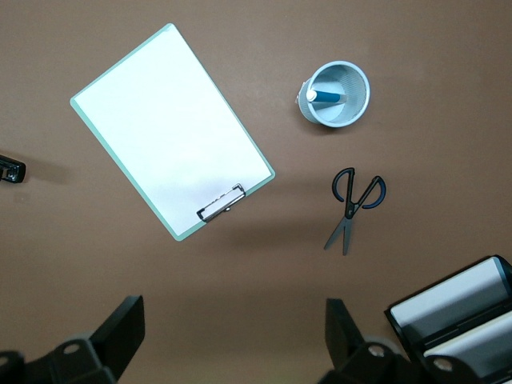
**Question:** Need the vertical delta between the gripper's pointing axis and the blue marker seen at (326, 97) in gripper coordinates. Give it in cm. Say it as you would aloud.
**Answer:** Seventeen centimetres up

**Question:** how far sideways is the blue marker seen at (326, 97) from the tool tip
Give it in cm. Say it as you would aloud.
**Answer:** Twelve centimetres to the right

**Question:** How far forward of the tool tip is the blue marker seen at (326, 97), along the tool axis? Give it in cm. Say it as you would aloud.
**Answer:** Thirty-five centimetres

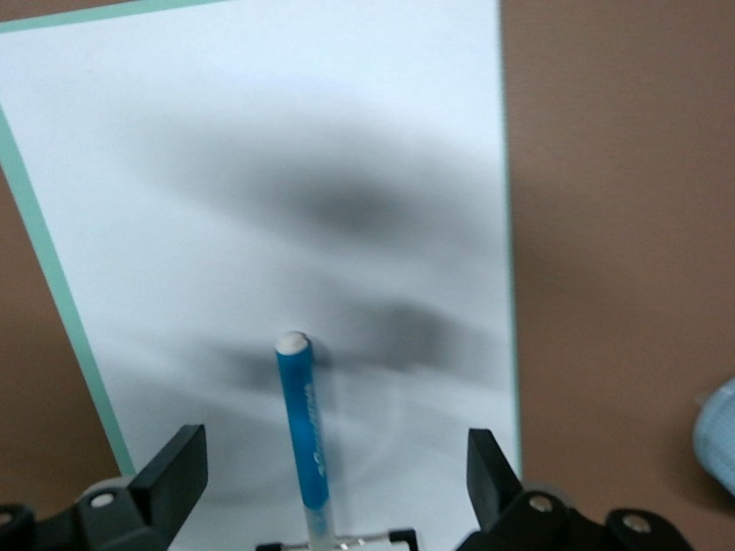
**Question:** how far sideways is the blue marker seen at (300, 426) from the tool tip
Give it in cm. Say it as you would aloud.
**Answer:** Two centimetres to the left

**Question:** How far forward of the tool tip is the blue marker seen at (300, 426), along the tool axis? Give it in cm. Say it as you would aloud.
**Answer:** Six centimetres

